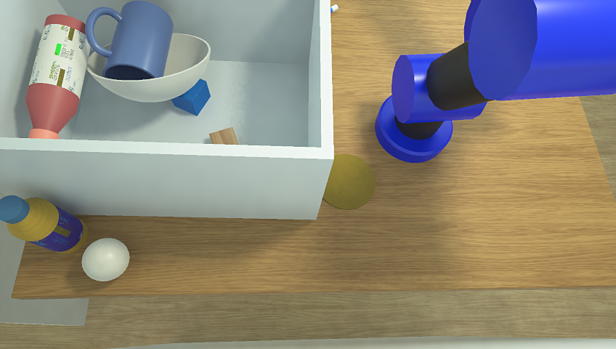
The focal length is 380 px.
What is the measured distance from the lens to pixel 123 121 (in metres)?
0.624

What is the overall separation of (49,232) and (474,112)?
569 mm

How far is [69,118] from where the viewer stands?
481mm

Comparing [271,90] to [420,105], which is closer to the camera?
[420,105]

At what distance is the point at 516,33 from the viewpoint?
0.288 m

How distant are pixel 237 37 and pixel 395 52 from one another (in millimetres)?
293

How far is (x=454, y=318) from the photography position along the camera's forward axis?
1442 millimetres

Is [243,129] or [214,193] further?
[243,129]

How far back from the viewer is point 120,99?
64.0 cm

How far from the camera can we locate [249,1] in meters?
0.561

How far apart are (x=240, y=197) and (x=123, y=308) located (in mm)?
1158

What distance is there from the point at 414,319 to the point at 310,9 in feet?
4.032

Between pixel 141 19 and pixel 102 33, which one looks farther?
pixel 102 33

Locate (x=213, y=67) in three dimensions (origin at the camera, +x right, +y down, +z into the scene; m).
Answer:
(-0.167, -0.188, 0.676)

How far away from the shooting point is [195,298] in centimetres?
141.2

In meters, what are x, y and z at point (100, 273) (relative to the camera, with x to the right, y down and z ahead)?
(-0.265, 0.126, 0.491)

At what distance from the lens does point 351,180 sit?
23.95 inches

